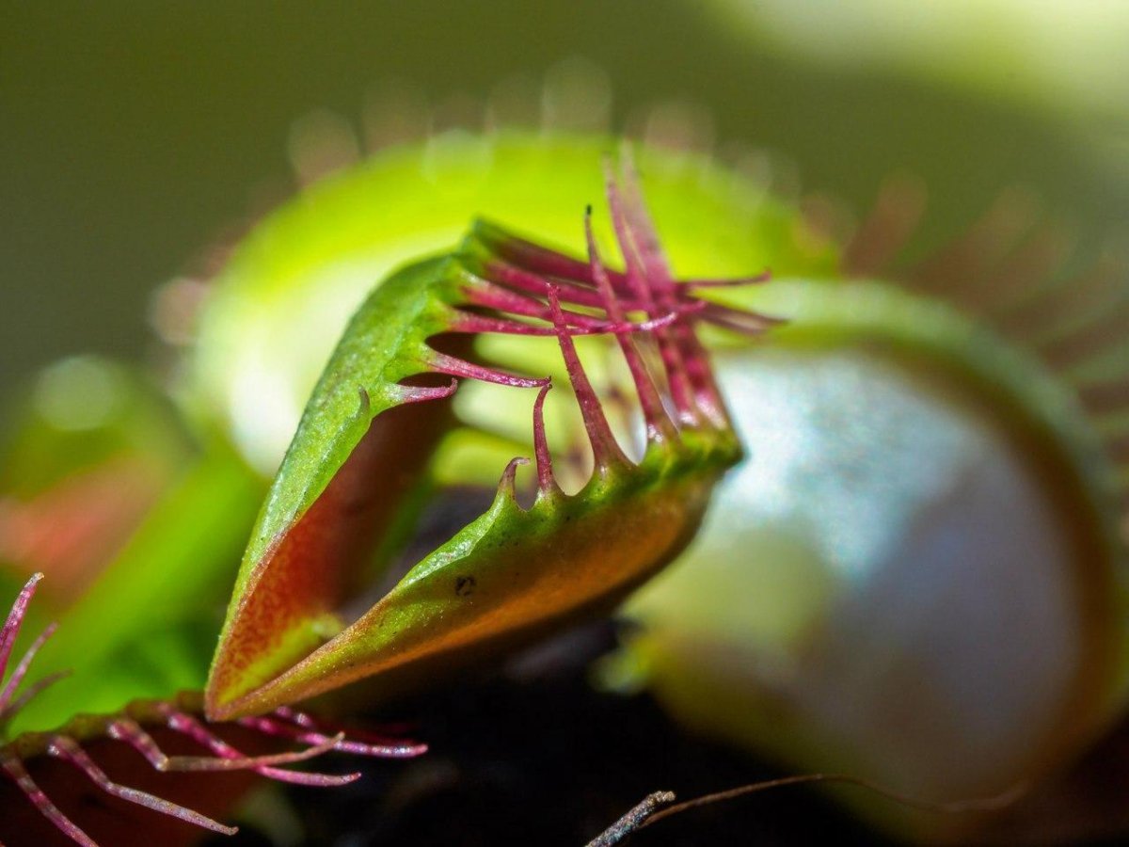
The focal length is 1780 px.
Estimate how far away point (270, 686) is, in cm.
5.3
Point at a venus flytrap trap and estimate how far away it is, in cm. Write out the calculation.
Location: (509, 536)
Edge pixels: (211, 704), (690, 288)
Apparent size = √((690 - 211)² + (704 - 288)²) = 634 px
Actual size ≈ 2.0 cm
Depth = focal length · actual size / apparent size = 1780 · 2.0 / 634 = 5.6 cm
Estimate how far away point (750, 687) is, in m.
0.078
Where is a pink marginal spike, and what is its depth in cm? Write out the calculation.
Location: (668, 292)
Edge pixels: (623, 151), (723, 427)
Apparent size = √((723 - 623)² + (427 - 151)²) = 294 px
Actual size ≈ 1.0 cm
Depth = focal length · actual size / apparent size = 1780 · 1.0 / 294 = 6.1 cm
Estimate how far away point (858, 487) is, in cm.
7.8
